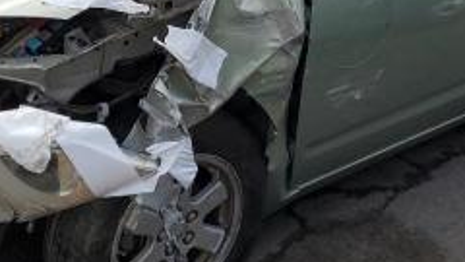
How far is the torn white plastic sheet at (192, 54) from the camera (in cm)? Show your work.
Edge pixels: (158, 39), (216, 87)
Real size ≈ 19.4 cm
Size in the image = √((216 − 158)² + (87 − 39)²) = 75 px
Focal length ≈ 970 px
Distance from the camera = focal length × real size / size in the image = 970 × 19.4 / 75 = 250.9 cm
